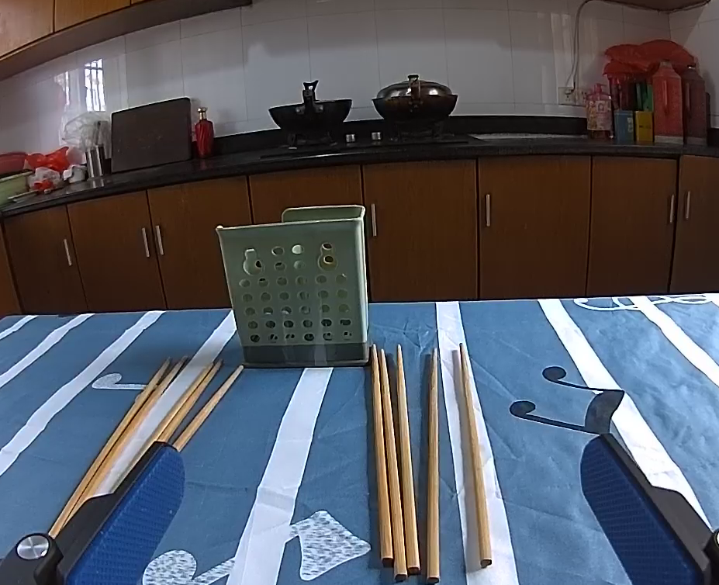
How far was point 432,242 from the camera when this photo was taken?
5.108 feet

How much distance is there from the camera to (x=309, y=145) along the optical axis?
169.3 cm

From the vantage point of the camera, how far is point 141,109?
6.257 ft

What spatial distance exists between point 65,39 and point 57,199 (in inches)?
31.42

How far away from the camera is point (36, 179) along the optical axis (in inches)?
73.46

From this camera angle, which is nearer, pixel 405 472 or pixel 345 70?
pixel 405 472

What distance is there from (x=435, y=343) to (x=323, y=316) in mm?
121

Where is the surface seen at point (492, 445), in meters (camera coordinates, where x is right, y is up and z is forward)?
(0.093, -0.108, 0.319)

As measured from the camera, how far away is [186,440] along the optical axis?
34.5 centimetres

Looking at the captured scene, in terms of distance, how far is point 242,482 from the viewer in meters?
0.300

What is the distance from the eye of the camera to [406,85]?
5.216ft

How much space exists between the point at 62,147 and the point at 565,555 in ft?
8.415

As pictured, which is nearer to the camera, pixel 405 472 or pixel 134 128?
pixel 405 472

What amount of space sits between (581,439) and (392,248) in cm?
128.6

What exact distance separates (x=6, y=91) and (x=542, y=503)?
290.4 centimetres

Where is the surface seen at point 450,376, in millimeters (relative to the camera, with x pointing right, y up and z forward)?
(80, -74, 415)

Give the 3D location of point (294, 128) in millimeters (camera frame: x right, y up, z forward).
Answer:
(-239, 592, 1658)

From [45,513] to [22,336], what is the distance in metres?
0.416

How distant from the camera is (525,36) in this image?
5.890ft

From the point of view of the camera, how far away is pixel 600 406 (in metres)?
0.345

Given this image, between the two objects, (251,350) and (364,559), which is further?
(251,350)

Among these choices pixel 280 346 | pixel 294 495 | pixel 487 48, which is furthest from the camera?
pixel 487 48

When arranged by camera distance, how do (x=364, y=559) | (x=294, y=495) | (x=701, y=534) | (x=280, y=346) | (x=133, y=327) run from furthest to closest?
(x=133, y=327), (x=280, y=346), (x=294, y=495), (x=364, y=559), (x=701, y=534)
